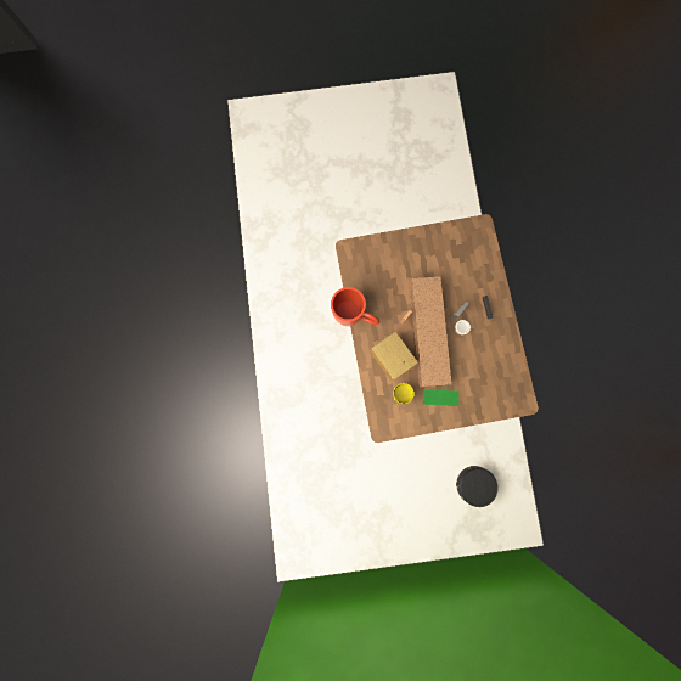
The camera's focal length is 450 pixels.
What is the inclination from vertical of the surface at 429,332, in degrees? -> 90
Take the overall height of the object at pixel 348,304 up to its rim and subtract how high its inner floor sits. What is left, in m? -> 0.088
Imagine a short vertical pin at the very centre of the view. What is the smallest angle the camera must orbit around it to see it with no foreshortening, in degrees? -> 82
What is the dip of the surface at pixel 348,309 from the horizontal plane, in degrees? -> 1
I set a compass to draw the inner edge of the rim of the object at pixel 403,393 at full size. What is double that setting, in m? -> 0.044
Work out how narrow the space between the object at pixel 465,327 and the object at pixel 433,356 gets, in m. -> 0.028
